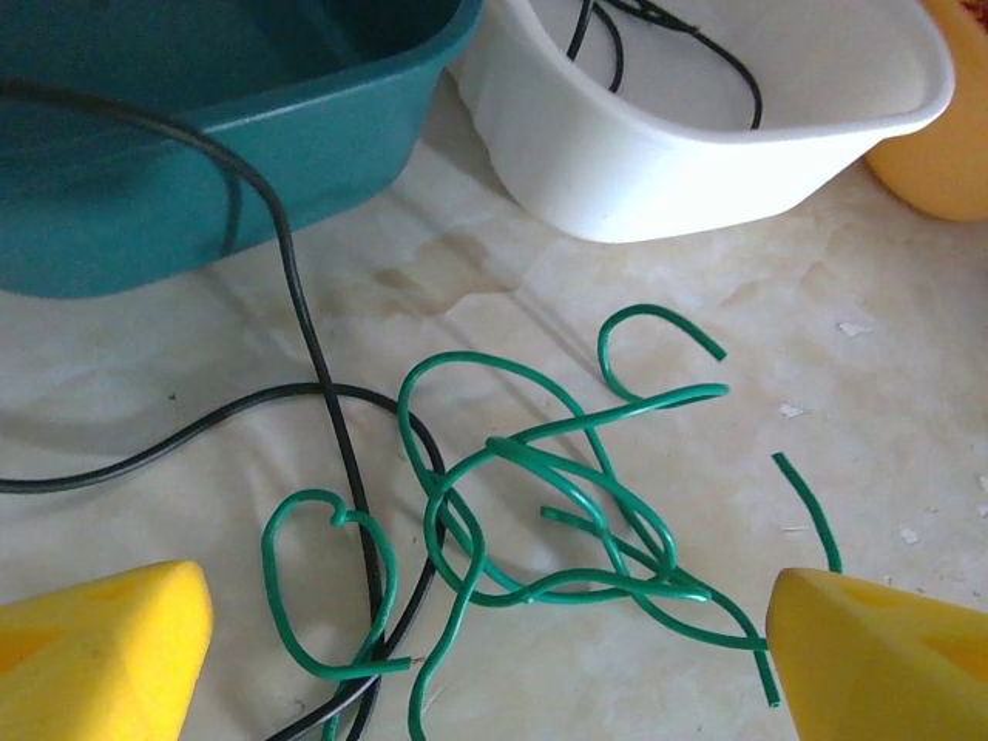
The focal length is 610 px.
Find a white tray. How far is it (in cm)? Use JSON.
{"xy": [695, 178], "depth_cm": 17.3}
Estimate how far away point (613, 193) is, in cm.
18.1
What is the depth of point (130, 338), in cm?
16.3
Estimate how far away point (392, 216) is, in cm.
20.1
